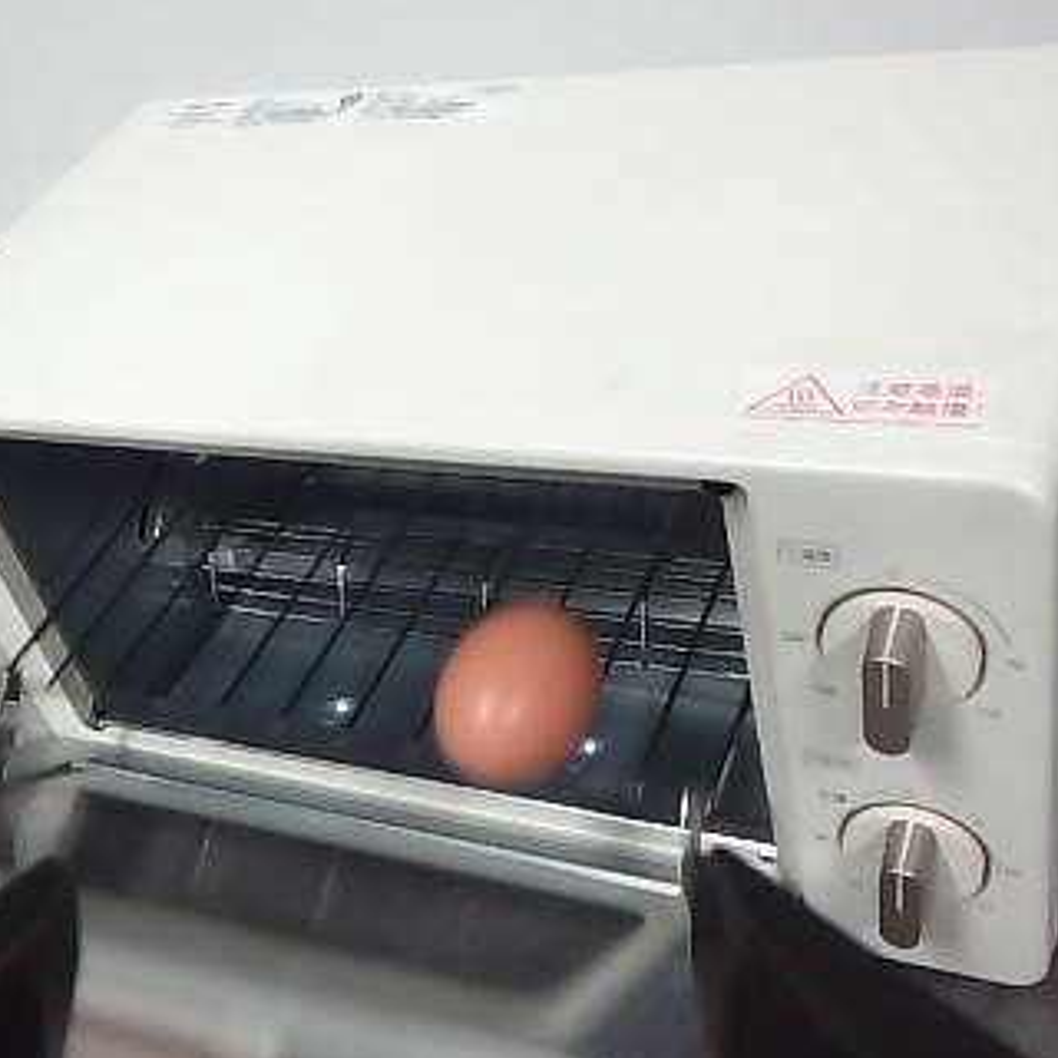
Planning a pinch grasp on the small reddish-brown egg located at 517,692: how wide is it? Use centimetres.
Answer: 5.0
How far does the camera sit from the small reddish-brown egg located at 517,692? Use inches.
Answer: 17.3
